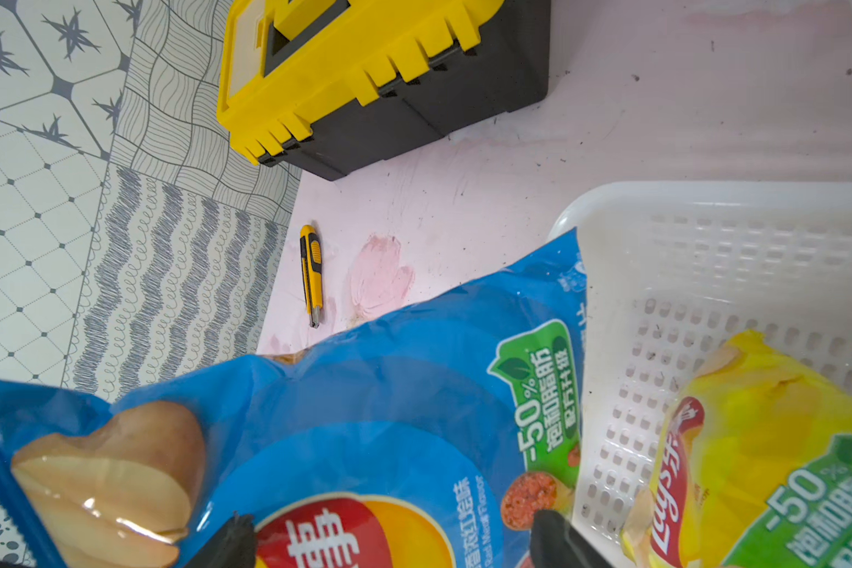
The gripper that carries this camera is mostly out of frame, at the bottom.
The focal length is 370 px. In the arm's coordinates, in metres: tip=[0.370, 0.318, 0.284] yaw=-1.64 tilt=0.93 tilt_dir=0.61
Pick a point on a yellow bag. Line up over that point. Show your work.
Yellow bag: pixel (769, 537)
Where the gripper would land: (457, 507)
Offset right in the image: about 0.076 m
Offset up in the image: about -0.009 m
Image right, in the arm's axes = (cos(yaw), sin(yaw)) = (cos(-1.64), sin(-1.64)) = (-0.069, -0.998)
Image up, in the arm's axes = (-sin(yaw), cos(yaw)) = (0.998, -0.069)
Move = offset right * image right + offset up * image up = 0.076 * (-0.069, -0.998) + (-0.009) * (0.998, -0.069) = (-0.014, -0.075) m
Goal = tip + move = (0.370, 0.318) + (-0.014, -0.075) = (0.356, 0.243) m
Length of the move = sqrt((-0.014)^2 + (-0.075)^2) = 0.076 m
Lined up before the move (within 0.02 m)? 0.076 >= 0.02, so no
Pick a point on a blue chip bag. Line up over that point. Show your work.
Blue chip bag: pixel (396, 498)
Where the gripper would land: (457, 507)
Offset right in the image: about -0.012 m
Offset up in the image: about 0.003 m
Image right, in the arm's axes = (cos(yaw), sin(yaw)) = (cos(-1.64), sin(-1.64)) = (-0.069, -0.998)
Image up, in the arm's axes = (-sin(yaw), cos(yaw)) = (0.998, -0.069)
Move = offset right * image right + offset up * image up = -0.012 * (-0.069, -0.998) + 0.003 * (0.998, -0.069) = (0.004, 0.012) m
Goal = tip + move = (0.370, 0.318) + (0.004, 0.012) = (0.374, 0.330) m
Length of the move = sqrt(0.004^2 + 0.012^2) = 0.013 m
Lined up before the move (within 0.02 m)? 0.013 < 0.02, so yes
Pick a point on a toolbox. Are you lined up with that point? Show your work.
Toolbox: pixel (352, 81)
Where the gripper would land: (457, 507)
Offset right in the image: about -0.139 m
Offset up in the image: about 0.289 m
Image right, in the arm's axes = (cos(yaw), sin(yaw)) = (cos(-1.64), sin(-1.64)) = (-0.069, -0.998)
Image up, in the arm's axes = (-sin(yaw), cos(yaw)) = (0.998, -0.069)
Move = offset right * image right + offset up * image up = -0.139 * (-0.069, -0.998) + 0.289 * (0.998, -0.069) = (0.298, 0.119) m
Goal = tip + move = (0.370, 0.318) + (0.298, 0.119) = (0.668, 0.437) m
Length of the move = sqrt(0.298^2 + 0.119^2) = 0.321 m
Lined up (within 0.02 m)? 0.321 >= 0.02, so no
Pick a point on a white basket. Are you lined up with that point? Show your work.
White basket: pixel (707, 259)
Where the gripper would land: (457, 507)
Offset right in the image: about 0.076 m
Offset up in the image: about 0.116 m
Image right, in the arm's axes = (cos(yaw), sin(yaw)) = (cos(-1.64), sin(-1.64)) = (-0.069, -0.998)
Image up, in the arm's axes = (-sin(yaw), cos(yaw)) = (0.998, -0.069)
Move = offset right * image right + offset up * image up = 0.076 * (-0.069, -0.998) + 0.116 * (0.998, -0.069) = (0.111, -0.084) m
Goal = tip + move = (0.370, 0.318) + (0.111, -0.084) = (0.481, 0.234) m
Length of the move = sqrt(0.111^2 + (-0.084)^2) = 0.139 m
Lined up (within 0.02 m)? 0.139 >= 0.02, so no
